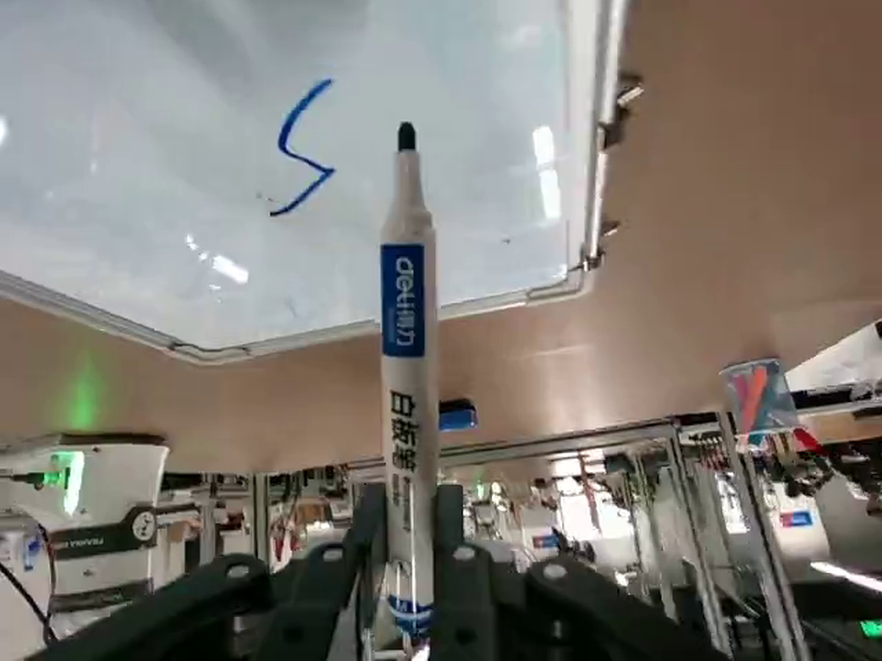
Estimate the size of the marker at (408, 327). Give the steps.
Actual size ~ 13.0 cm
Edges: (406, 123), (413, 634)
Size in the image = sqrt((413 - 406)**2 + (634 - 123)**2) = 511 px
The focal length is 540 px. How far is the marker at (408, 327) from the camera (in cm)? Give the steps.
Distance from the camera = focal length * actual size / size in the image = 540 * 13.0 / 511 = 13.7 cm
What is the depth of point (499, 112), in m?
0.198
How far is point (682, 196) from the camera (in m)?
0.288
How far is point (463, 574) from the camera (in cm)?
10.1
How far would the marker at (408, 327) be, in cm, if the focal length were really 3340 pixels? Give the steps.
Distance from the camera = focal length * actual size / size in the image = 3340 * 13.0 / 511 = 85.0 cm
